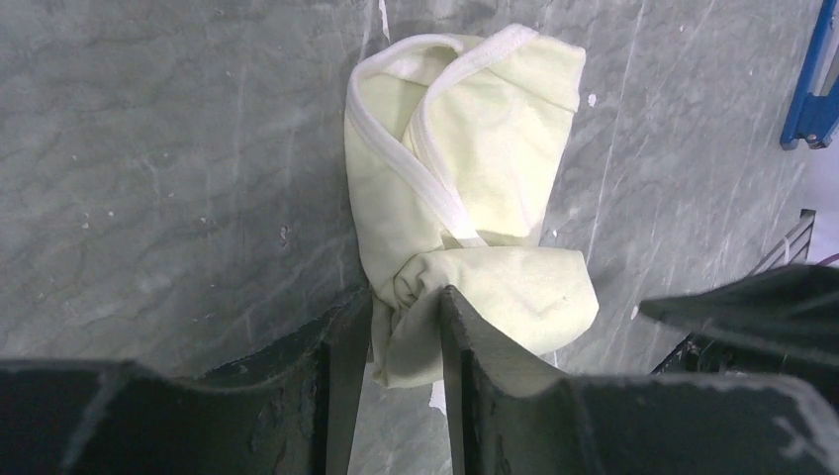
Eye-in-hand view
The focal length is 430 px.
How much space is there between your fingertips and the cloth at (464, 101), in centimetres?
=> About 6.8 cm.
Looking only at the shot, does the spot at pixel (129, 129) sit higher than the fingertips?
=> Yes.
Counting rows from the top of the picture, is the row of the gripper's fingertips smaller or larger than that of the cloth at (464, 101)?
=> Larger.
